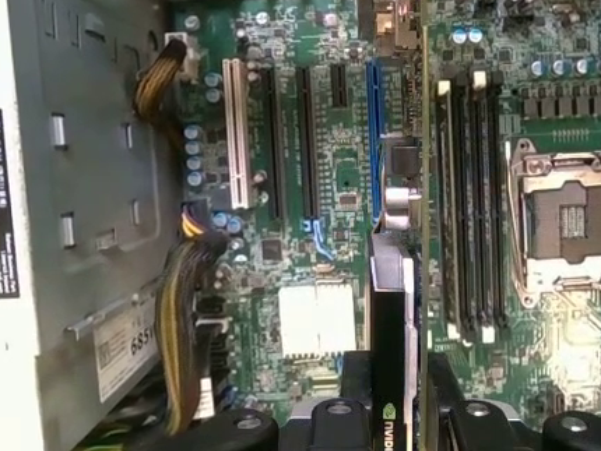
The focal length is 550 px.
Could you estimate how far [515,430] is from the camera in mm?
113

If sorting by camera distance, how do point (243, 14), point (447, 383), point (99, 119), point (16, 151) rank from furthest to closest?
point (243, 14) > point (99, 119) > point (16, 151) > point (447, 383)

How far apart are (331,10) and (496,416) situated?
0.866 ft

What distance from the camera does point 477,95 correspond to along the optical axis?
31.0cm

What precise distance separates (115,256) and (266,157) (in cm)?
10.6

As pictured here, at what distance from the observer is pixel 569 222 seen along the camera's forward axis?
317 mm

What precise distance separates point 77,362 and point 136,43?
6.34 inches

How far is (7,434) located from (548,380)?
285 mm

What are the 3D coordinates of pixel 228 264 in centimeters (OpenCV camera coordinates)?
(-4.3, 2.3, 34.1)

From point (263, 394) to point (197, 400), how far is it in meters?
0.073

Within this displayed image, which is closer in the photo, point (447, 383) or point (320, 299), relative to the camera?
point (447, 383)

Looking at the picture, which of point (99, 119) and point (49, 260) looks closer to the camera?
point (49, 260)

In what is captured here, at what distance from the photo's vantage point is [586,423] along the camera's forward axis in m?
0.106

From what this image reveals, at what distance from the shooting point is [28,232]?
0.200m

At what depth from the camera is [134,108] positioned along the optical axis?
11.14 inches

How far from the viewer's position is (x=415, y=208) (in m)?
0.162

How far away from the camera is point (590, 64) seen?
1.000 feet

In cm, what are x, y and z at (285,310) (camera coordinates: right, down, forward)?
(-0.8, 5.1, 33.6)

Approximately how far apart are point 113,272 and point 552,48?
0.267 m

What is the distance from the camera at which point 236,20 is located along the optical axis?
324 millimetres

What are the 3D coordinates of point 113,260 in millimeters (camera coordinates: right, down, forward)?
(-84, 16, 261)

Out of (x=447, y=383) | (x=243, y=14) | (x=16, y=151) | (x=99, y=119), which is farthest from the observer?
(x=243, y=14)

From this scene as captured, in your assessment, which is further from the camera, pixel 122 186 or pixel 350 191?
pixel 350 191
